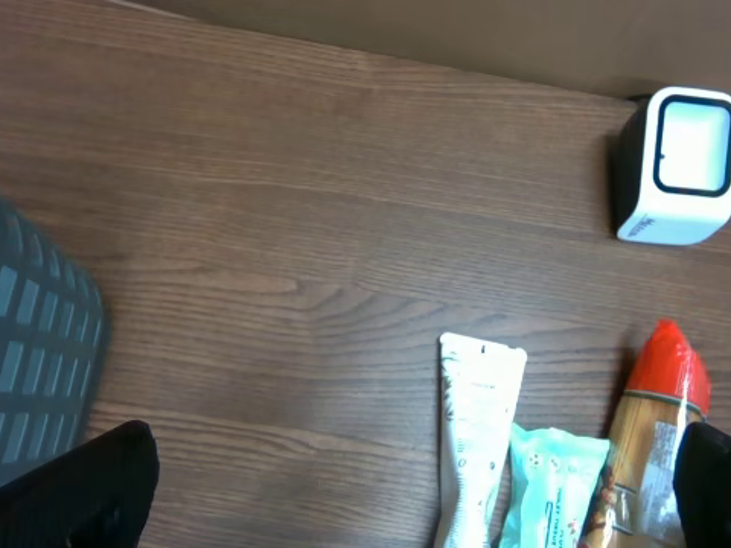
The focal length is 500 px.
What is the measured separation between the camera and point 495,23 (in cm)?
45.7

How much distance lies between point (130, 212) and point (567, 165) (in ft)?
1.369

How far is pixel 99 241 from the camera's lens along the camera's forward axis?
451 mm

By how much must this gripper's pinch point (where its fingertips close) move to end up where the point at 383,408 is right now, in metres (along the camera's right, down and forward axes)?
(0.008, 0.078, 0.317)

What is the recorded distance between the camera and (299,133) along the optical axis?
0.487 metres

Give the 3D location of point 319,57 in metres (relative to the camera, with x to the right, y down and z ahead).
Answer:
(-0.047, -0.223, 0.514)

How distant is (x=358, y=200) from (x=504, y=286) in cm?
15.8

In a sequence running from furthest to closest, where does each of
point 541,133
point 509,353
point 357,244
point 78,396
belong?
point 541,133, point 357,244, point 509,353, point 78,396

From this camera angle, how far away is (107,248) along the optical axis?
1.474 feet

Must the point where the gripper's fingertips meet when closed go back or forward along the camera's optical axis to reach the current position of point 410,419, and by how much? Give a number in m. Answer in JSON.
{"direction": "forward", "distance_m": 0.314}

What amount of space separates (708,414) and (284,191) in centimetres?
43.6

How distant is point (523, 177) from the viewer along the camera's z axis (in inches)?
18.85

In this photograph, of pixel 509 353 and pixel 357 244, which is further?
pixel 357 244

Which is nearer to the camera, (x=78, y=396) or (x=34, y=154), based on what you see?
(x=78, y=396)

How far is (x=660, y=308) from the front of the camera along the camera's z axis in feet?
1.448

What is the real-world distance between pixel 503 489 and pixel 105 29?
576 mm

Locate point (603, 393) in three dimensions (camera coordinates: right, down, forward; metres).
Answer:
(0.210, 0.105, 0.417)

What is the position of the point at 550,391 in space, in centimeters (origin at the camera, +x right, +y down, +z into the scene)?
(16.1, 10.3, 41.7)

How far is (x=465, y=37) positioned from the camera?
478 mm

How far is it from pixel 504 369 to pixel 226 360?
23.4cm

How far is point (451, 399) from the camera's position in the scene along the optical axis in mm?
396

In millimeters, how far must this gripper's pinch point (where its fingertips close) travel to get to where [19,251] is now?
272

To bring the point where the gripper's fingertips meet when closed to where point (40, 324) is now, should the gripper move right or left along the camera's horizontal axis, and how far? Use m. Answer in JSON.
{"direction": "left", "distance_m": 0.200}

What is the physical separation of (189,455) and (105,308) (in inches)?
5.48

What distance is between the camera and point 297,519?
386 millimetres

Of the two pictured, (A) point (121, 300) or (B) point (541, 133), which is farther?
(B) point (541, 133)

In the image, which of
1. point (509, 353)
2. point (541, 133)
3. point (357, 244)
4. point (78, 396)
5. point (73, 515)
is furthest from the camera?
point (541, 133)
